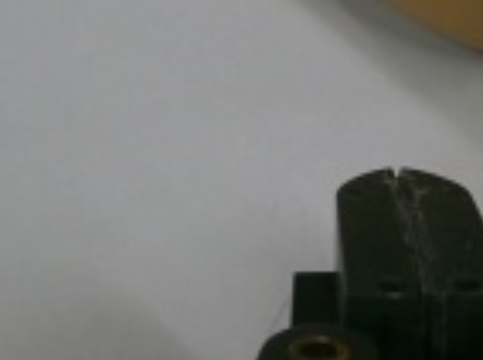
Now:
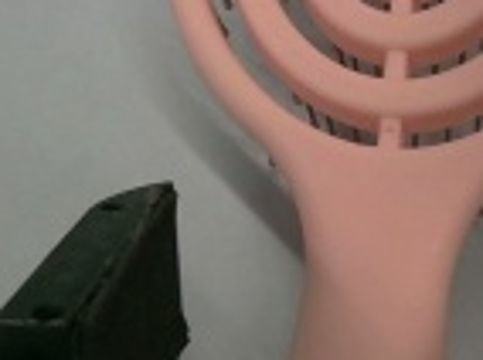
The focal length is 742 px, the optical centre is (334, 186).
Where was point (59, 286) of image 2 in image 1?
on the gripper
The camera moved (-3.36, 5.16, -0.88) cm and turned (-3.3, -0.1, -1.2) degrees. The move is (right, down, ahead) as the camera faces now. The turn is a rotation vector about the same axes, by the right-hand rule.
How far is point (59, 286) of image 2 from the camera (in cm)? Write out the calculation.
In image 1: it moves with the camera, so can't triangulate
Estimated depth ≈ 6.9 cm
